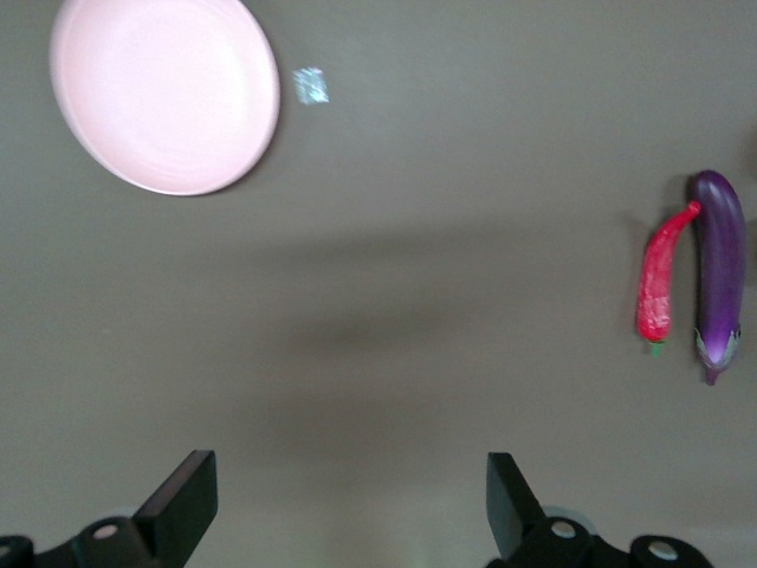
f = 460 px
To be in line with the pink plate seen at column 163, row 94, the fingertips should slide 0.200 metres left.
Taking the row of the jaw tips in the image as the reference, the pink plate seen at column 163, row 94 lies above it.
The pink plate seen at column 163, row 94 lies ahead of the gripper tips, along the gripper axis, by 0.294 metres.
